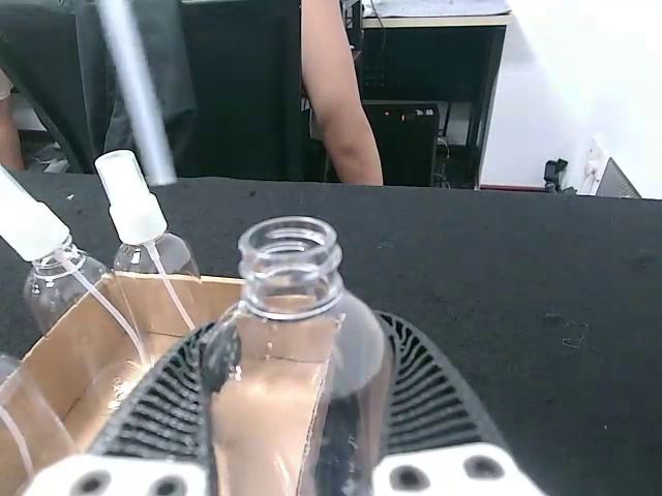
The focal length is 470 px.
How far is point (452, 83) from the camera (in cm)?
180.2
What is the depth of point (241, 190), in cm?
48.4
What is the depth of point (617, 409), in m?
0.249
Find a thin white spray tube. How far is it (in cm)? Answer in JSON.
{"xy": [150, 245], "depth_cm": 23.2}
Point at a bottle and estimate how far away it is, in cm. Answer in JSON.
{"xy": [308, 382], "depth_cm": 10.4}
